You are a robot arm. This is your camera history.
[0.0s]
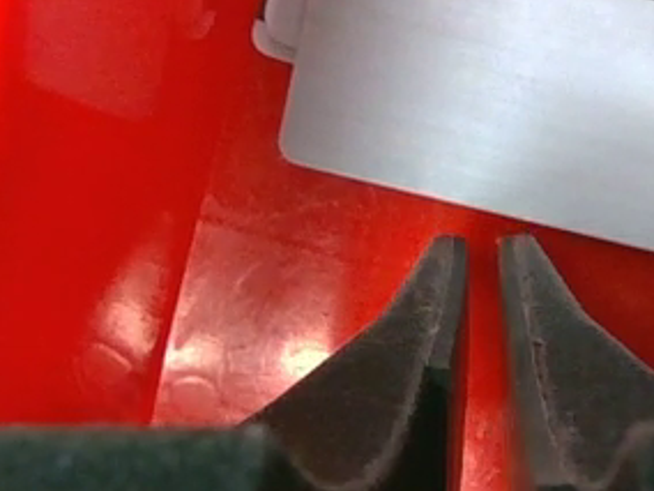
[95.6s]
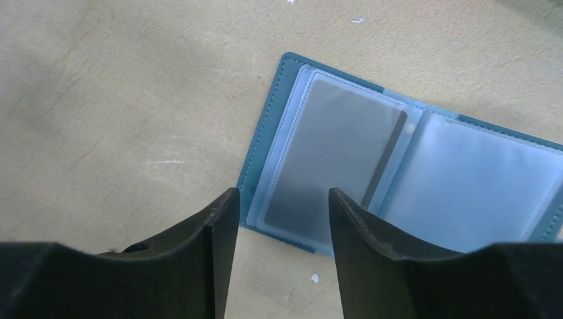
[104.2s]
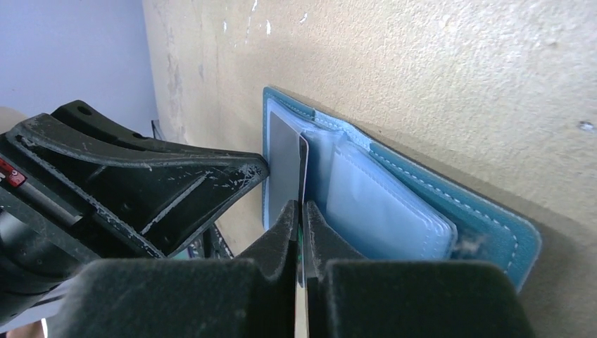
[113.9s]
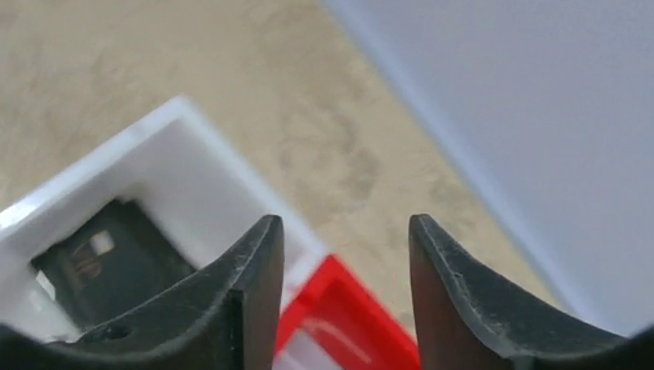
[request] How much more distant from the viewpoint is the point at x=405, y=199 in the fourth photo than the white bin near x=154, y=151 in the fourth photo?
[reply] Subtracting the depth of the white bin near x=154, y=151 in the fourth photo from that of the point at x=405, y=199 in the fourth photo gives 173 millimeters.
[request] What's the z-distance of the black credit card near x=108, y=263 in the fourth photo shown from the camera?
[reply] The distance from the camera to the black credit card near x=108, y=263 in the fourth photo shown is 322 millimeters.
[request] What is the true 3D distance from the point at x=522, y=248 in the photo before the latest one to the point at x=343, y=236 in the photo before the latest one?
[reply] Straight-line distance, the point at x=522, y=248 in the photo before the latest one to the point at x=343, y=236 in the photo before the latest one: 69 millimeters.
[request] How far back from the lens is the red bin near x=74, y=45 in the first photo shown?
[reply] From where the picture was taken, the red bin near x=74, y=45 in the first photo shown is about 108 millimeters away.
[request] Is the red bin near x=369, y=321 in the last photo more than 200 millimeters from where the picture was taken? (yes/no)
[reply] yes
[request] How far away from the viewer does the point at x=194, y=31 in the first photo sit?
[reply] The camera sees the point at x=194, y=31 in the first photo at a depth of 136 millimeters.
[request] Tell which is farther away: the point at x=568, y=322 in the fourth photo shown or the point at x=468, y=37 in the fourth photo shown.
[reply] Between the point at x=568, y=322 in the fourth photo shown and the point at x=468, y=37 in the fourth photo shown, the greater distance from the camera belongs to the point at x=468, y=37 in the fourth photo shown.
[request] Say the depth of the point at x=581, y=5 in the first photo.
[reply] The point at x=581, y=5 in the first photo lies at roughly 142 millimeters from the camera.
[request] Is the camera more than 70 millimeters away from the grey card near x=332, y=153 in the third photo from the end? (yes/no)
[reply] yes
